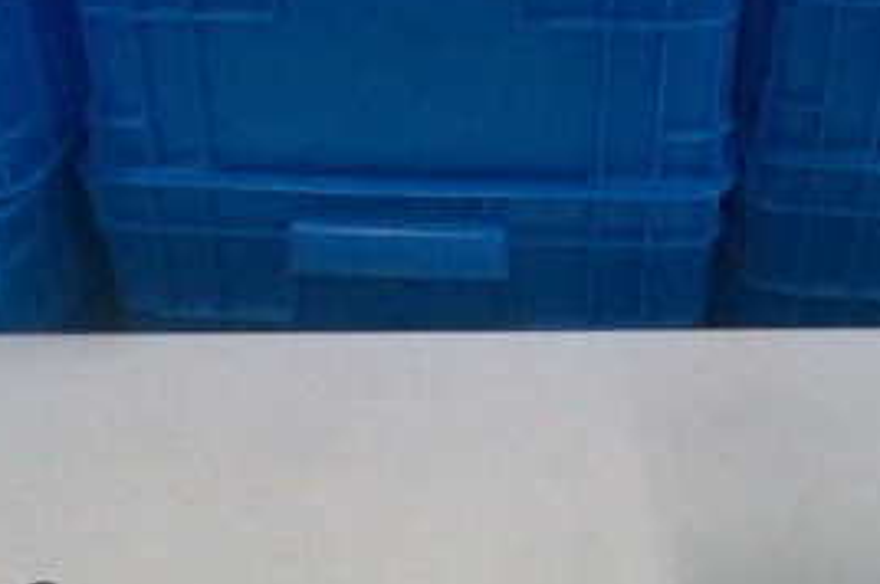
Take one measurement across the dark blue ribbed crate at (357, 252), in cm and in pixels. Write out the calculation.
Physical span ≈ 29.6 cm
Edge pixels: (108, 247), (709, 260)
Apparent span = sqrt((709 - 108)^2 + (260 - 247)^2) = 601 px
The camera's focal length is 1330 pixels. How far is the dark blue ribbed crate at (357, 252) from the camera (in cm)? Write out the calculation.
Depth = focal length * physical span / apparent span = 1330 * 29.6 / 601 = 65.5 cm
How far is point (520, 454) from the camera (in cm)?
53.0
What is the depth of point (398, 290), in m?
0.654
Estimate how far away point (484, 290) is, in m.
0.654
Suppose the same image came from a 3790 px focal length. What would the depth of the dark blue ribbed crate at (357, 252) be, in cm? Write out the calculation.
Depth = focal length * physical span / apparent span = 3790 * 29.6 / 601 = 186.7 cm
